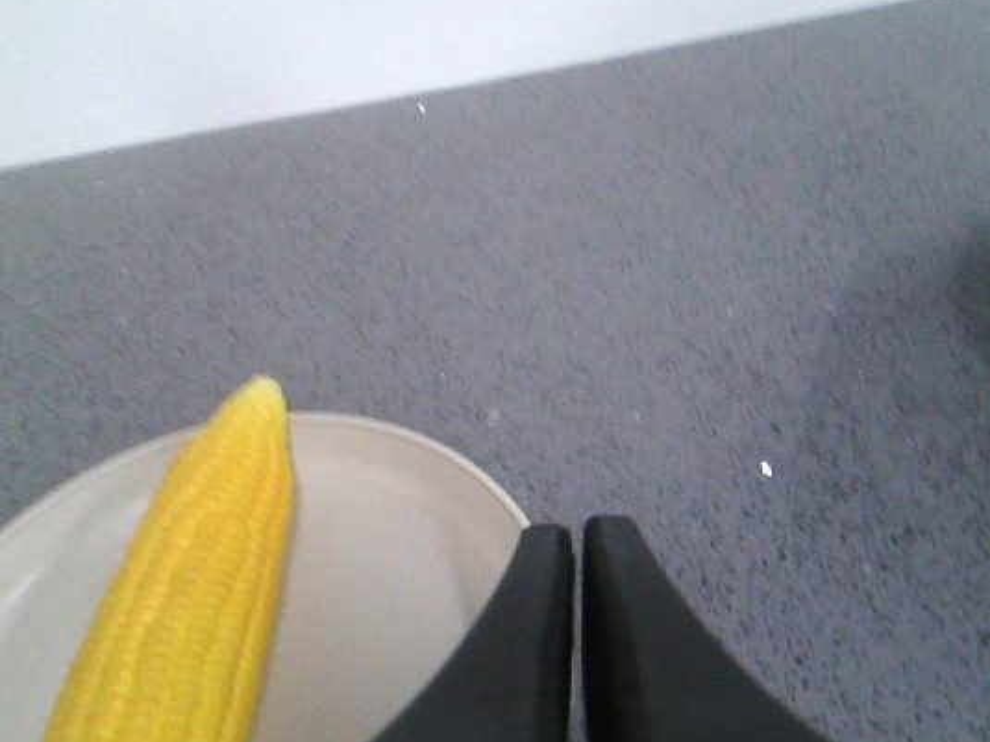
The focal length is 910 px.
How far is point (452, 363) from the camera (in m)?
0.367
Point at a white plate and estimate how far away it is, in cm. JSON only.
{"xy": [404, 533], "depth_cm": 29.1}
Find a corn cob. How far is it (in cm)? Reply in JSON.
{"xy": [150, 724], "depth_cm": 23.1}
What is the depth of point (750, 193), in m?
0.456
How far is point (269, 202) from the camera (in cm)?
47.3
